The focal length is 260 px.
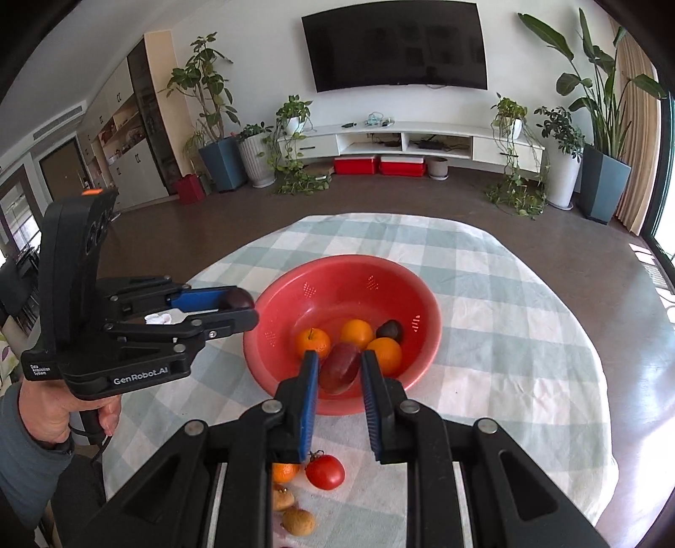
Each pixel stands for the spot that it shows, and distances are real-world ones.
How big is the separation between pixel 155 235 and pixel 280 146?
1.463 meters

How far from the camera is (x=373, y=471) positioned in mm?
183

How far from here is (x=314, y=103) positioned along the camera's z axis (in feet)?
5.777

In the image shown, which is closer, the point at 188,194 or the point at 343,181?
the point at 343,181

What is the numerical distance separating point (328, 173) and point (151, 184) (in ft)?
8.512

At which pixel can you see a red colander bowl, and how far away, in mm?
[338,274], 318 mm

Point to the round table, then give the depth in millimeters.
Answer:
(527, 337), 243 millimeters

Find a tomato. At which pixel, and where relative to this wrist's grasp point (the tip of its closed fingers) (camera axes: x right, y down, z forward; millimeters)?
(325, 472), offset (-11, 106, 39)

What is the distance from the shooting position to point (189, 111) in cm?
203.9

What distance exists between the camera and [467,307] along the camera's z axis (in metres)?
0.294

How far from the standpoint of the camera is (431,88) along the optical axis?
4.647ft

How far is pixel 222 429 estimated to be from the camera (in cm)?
6.9

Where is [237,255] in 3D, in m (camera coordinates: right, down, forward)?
(-0.195, -0.072, 0.467)

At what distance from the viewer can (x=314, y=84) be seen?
64.27 inches

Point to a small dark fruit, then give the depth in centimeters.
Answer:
(390, 330), 26.5 centimeters

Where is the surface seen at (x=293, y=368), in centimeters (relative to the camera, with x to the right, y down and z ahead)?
(-4.8, 8.2, 26.7)

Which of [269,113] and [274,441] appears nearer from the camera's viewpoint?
[274,441]

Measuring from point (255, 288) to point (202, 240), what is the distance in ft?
5.170

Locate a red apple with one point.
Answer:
[340, 367]

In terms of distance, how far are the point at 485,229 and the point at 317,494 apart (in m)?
1.453

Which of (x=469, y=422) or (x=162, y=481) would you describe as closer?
(x=162, y=481)

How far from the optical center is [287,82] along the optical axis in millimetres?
1649
